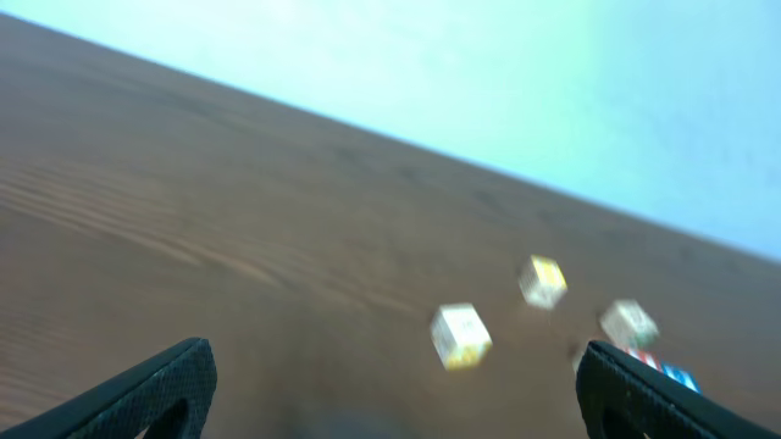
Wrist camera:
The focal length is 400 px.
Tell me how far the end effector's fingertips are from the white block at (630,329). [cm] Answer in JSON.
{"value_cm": 34.5}
